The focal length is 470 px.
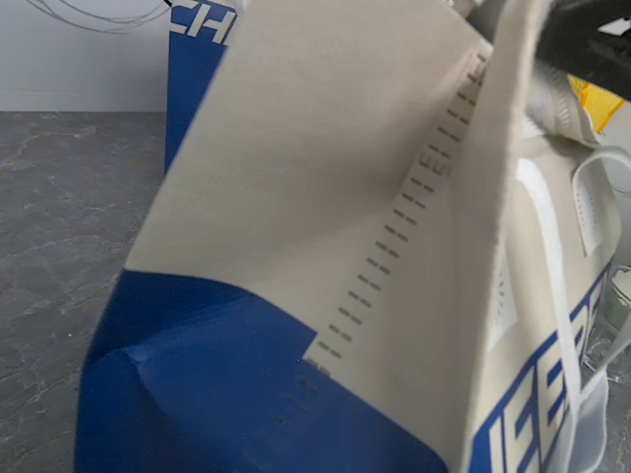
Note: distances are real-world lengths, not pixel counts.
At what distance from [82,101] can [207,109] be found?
26.52 inches

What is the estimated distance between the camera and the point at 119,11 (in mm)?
666

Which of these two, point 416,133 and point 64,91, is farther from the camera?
point 64,91

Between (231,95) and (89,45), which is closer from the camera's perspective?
(231,95)

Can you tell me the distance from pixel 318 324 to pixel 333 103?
39mm

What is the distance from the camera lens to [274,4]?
0.077 m

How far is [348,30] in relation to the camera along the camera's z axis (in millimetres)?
79

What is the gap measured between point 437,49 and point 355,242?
0.037 meters

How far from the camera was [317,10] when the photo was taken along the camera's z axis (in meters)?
0.078

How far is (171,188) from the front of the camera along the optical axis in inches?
3.44

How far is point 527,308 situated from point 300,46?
0.091 metres

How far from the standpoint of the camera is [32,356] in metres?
0.350

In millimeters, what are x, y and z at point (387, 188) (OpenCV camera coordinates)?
(14, -9, 90)

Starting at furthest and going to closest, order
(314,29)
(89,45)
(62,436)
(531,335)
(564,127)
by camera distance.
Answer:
1. (89,45)
2. (62,436)
3. (564,127)
4. (531,335)
5. (314,29)

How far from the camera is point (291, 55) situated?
7.9cm

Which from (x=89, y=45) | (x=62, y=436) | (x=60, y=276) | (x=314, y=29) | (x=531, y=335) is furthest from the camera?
(x=89, y=45)

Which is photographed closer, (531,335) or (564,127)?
(531,335)

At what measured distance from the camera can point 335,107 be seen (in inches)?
3.28

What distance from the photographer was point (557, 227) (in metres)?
0.138

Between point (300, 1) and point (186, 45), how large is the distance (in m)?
0.403

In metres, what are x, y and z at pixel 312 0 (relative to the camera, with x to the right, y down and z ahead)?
(0.000, -0.035, 0.077)

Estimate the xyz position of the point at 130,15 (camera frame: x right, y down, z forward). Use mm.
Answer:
(-219, -261, 673)
